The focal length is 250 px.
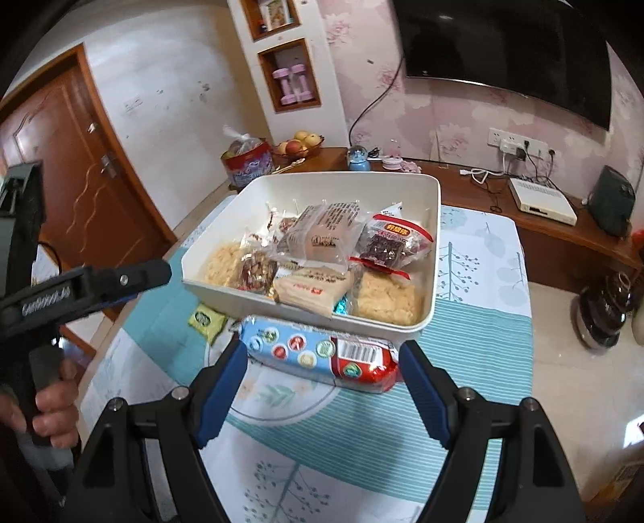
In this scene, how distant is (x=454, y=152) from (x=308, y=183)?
3.412 feet

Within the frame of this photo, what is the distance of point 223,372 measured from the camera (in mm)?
86

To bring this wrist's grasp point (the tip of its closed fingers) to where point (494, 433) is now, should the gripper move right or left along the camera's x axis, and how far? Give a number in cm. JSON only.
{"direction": "right", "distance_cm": 5.8}

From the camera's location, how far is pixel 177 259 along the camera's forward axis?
0.465m

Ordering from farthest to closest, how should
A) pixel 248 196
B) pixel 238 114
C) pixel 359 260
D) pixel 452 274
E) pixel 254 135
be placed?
1. pixel 254 135
2. pixel 238 114
3. pixel 248 196
4. pixel 452 274
5. pixel 359 260

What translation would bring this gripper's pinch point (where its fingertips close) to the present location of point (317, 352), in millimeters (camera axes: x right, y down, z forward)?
(-6, 28, 75)

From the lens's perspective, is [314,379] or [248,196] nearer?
[314,379]

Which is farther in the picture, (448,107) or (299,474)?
(448,107)

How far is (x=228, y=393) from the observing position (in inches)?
3.37

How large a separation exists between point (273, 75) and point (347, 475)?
1.504 metres

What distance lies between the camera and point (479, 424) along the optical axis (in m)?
0.054

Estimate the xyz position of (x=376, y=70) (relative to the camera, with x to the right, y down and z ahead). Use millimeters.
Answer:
(252, -982, 839)

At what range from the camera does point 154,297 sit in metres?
0.403

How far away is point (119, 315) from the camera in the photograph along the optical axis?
1.426m

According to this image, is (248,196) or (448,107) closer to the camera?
(248,196)

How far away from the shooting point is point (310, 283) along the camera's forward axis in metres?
0.227

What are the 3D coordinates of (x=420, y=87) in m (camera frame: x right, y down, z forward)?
(0.454, -0.881, 0.822)

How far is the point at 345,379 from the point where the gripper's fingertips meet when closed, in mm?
81

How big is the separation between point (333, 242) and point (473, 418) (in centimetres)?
21.6

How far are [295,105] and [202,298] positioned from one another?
1.196 m

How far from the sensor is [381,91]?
921 millimetres

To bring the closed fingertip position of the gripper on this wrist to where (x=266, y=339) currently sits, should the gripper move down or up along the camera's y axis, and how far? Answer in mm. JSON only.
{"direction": "down", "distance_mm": 22}

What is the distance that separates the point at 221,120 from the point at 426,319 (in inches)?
102.07

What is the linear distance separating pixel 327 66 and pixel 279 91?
0.331 metres

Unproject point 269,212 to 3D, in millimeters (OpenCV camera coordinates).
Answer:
(-104, -125, 458)

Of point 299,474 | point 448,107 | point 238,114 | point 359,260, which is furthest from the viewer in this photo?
point 238,114

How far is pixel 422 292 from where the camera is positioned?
0.251 m
